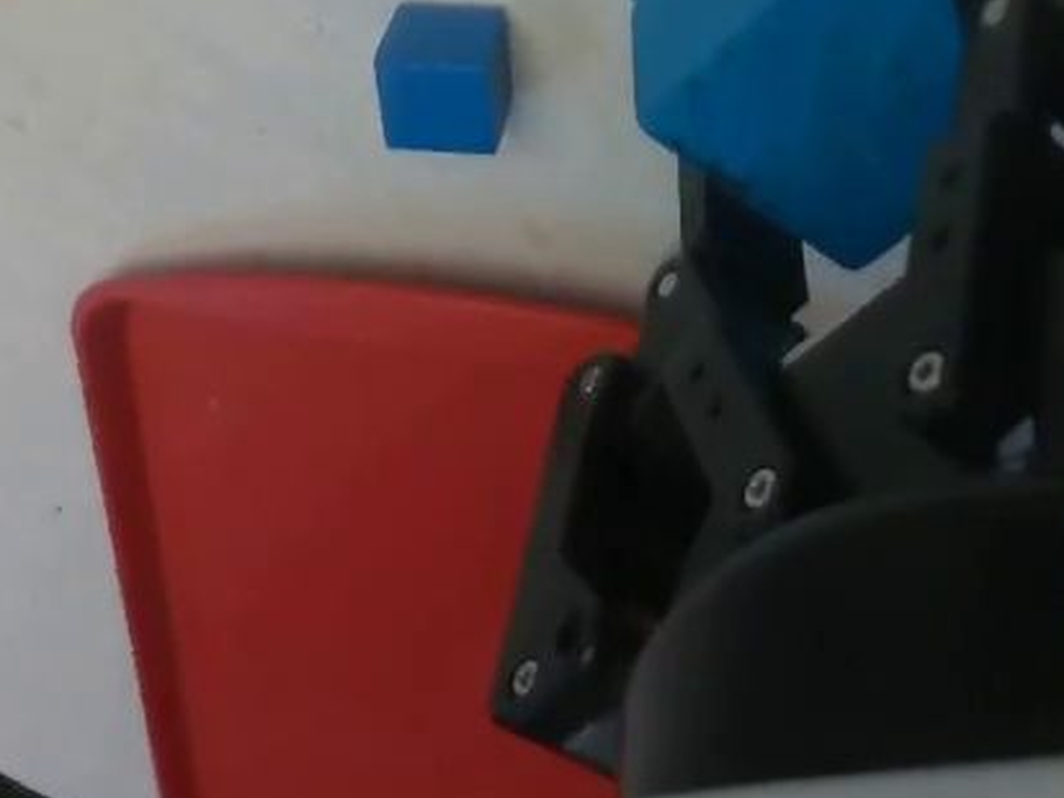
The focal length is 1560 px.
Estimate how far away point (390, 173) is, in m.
0.447
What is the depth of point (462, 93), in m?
0.391
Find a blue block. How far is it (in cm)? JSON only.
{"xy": [441, 57], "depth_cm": 38.8}
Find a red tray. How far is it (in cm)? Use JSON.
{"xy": [320, 446], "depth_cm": 52.1}
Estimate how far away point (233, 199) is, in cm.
46.0
